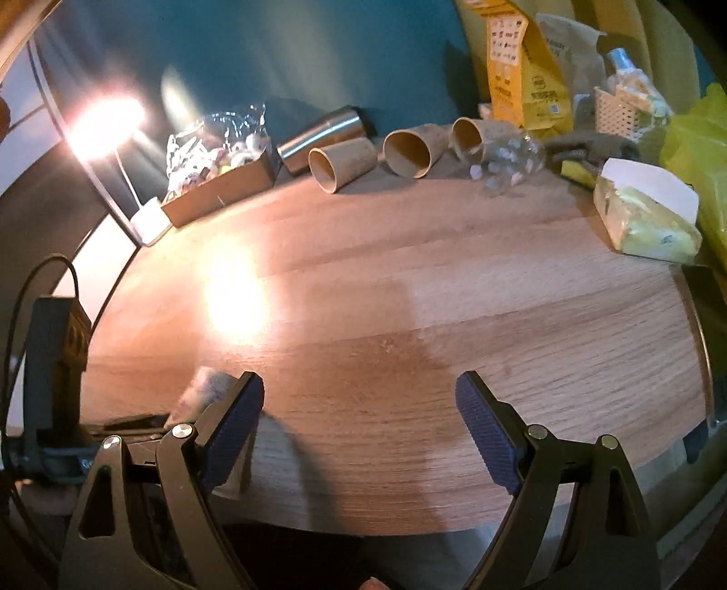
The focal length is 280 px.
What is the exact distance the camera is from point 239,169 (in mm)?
431

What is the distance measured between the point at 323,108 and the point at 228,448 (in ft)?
1.930

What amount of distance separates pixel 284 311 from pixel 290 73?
0.472 m

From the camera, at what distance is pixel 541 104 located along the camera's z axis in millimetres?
263

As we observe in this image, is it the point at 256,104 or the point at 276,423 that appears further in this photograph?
the point at 256,104

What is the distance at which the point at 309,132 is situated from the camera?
0.424 m

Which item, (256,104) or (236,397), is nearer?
(236,397)

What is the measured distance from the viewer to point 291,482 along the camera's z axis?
0.535 ft

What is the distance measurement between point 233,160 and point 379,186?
30.1cm

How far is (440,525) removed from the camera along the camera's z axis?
0.122 metres

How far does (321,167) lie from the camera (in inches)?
15.63

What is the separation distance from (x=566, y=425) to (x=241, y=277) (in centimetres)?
35.6

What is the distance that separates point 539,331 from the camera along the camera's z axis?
18.0 centimetres

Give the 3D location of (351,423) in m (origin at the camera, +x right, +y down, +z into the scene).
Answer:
(-0.006, 0.089, 0.183)

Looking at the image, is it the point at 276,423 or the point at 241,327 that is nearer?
the point at 276,423

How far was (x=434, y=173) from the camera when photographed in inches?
13.89

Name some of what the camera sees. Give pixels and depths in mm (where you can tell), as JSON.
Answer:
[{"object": "steel tumbler", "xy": [320, 131], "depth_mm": 421}, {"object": "yellow printed pouch", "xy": [523, 77]}, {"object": "cup", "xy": [205, 390]}]

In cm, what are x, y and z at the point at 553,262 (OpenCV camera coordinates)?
(17.5, -3.2, 21.1)
